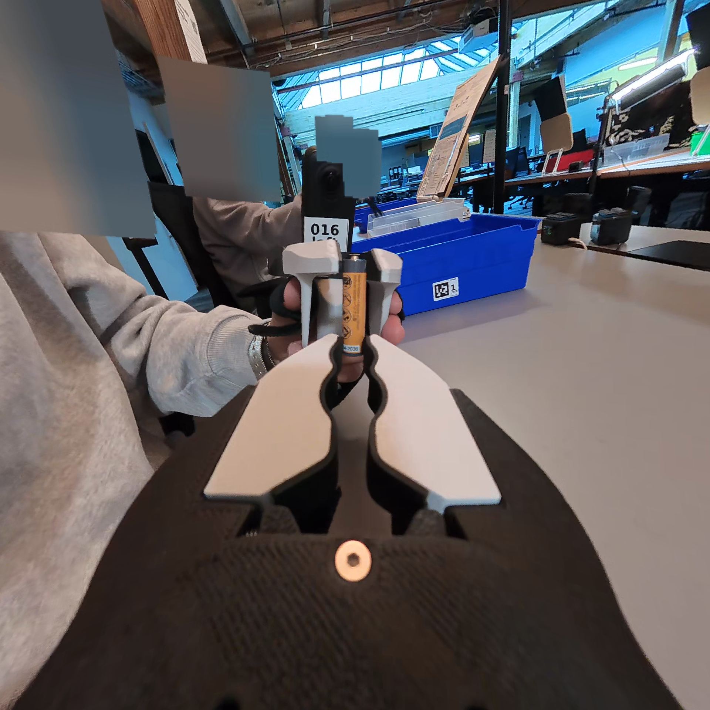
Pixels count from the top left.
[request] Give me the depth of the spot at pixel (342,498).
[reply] 22cm
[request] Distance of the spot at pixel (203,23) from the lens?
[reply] 412cm
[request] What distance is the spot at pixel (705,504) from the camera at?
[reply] 17cm
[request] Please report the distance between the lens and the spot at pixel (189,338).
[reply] 32cm
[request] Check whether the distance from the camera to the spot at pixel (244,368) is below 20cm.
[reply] no
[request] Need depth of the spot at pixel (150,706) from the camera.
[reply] 4cm
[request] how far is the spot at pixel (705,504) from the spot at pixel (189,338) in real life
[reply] 42cm
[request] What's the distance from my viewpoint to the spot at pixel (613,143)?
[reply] 216cm
